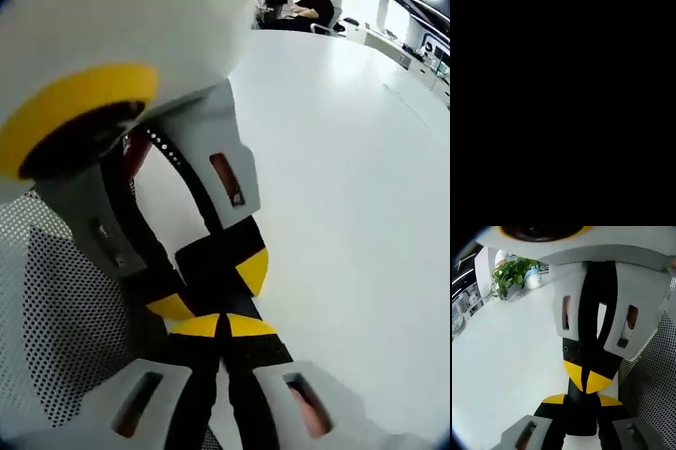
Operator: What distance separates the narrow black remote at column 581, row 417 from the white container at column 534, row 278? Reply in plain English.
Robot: Straight-line distance, the narrow black remote at column 581, row 417 to the white container at column 534, row 278: 26.5 inches.
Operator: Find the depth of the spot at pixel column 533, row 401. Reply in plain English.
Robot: The spot at pixel column 533, row 401 is at a depth of 4.6 inches.
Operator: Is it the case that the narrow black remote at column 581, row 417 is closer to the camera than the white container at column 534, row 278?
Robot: Yes.
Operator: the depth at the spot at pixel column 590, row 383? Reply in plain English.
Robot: The distance between the lens and the spot at pixel column 590, row 383 is 3.4 inches.
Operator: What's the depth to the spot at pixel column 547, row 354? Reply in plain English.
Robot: The spot at pixel column 547, row 354 lies at roughly 7.0 inches from the camera.
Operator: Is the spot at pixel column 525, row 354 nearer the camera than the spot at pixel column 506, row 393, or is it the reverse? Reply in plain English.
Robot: The nearer to the camera, of the spot at pixel column 525, row 354 and the spot at pixel column 506, row 393, is the spot at pixel column 506, row 393.
